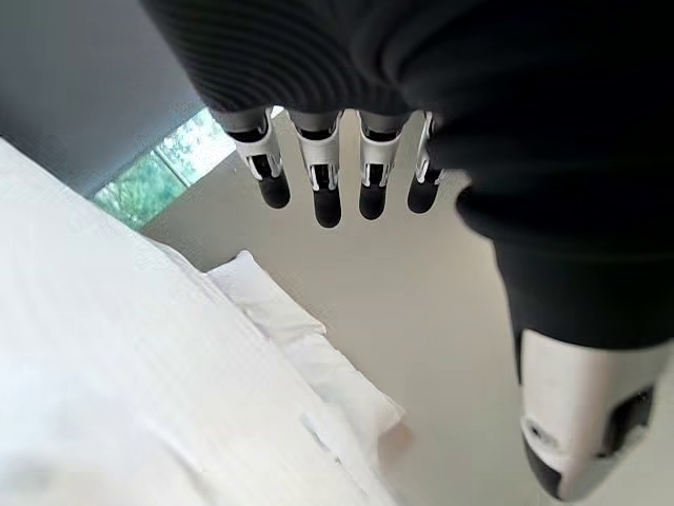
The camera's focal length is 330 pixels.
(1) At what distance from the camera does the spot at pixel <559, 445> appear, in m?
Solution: 0.074 m
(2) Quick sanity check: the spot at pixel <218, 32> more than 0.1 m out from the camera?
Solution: No
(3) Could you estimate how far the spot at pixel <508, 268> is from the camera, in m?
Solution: 0.062 m
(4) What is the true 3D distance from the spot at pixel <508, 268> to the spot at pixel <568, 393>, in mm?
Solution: 30 mm
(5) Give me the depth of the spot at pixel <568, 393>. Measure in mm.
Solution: 67 mm
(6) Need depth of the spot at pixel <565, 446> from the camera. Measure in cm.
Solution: 7.3 cm
